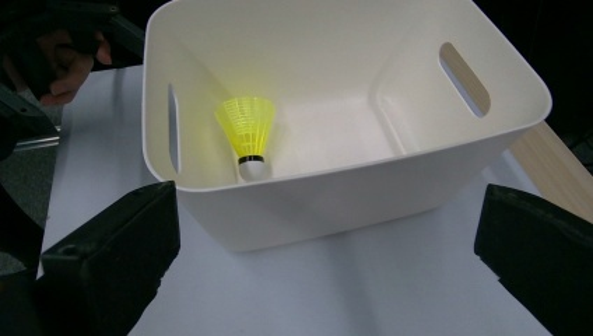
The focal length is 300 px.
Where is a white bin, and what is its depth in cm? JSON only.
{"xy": [406, 93], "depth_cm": 35.4}
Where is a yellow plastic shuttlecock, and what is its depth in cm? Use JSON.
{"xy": [245, 114], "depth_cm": 30.8}
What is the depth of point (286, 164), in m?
0.335
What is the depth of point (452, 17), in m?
0.275
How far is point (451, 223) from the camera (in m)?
0.306
